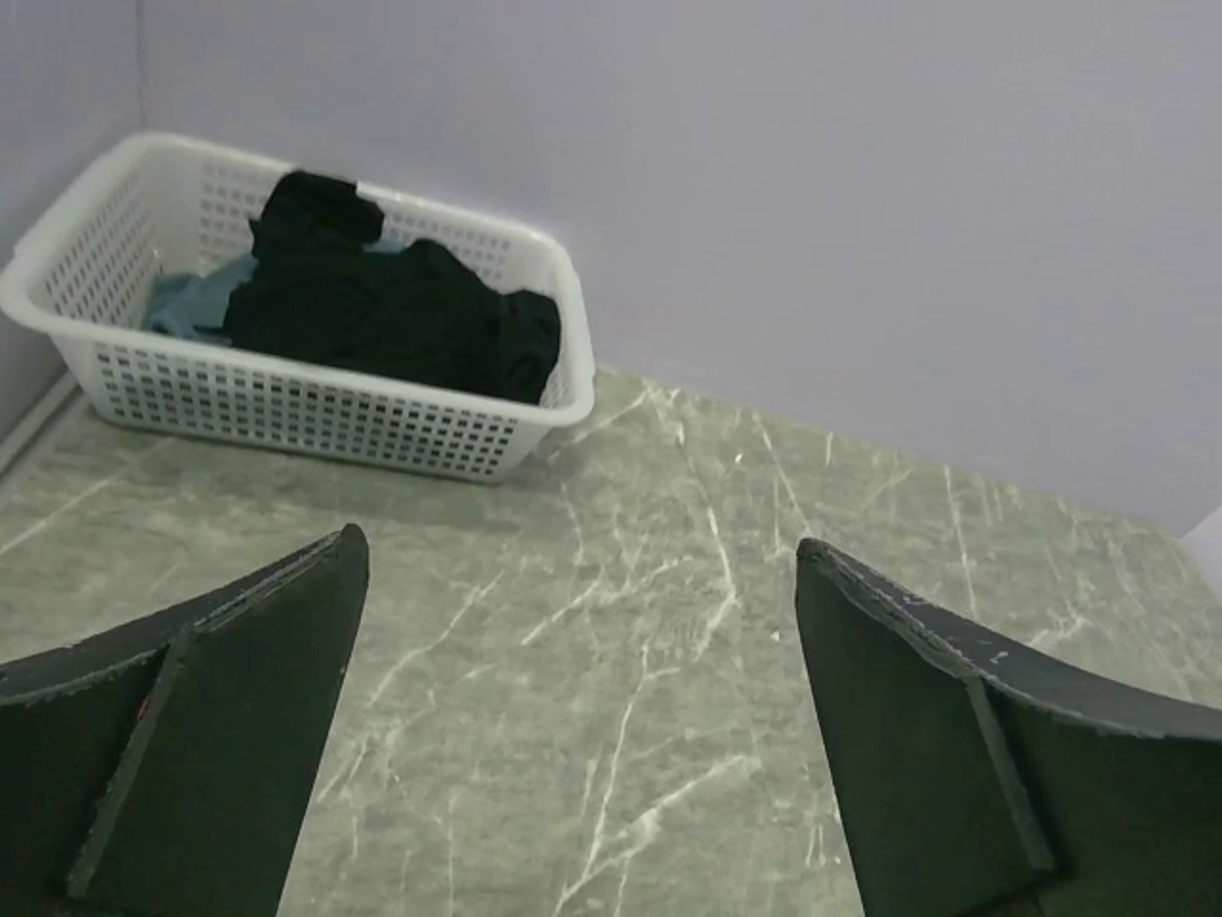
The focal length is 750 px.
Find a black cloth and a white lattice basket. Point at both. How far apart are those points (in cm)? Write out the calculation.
Black cloth: pixel (413, 316), depth ≈ 53.6 cm
White lattice basket: pixel (167, 201), depth ≈ 57.8 cm
Offset across the image ≈ 22.7 cm
Depth offset = 57.8 − 53.6 = 4.2 cm
Total distance = √(offset across the image² + depth offset²) = √(22.7² + 4.2²) = 23.1 cm
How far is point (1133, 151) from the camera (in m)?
0.619
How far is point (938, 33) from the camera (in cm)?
56.2
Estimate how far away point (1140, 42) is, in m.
0.567
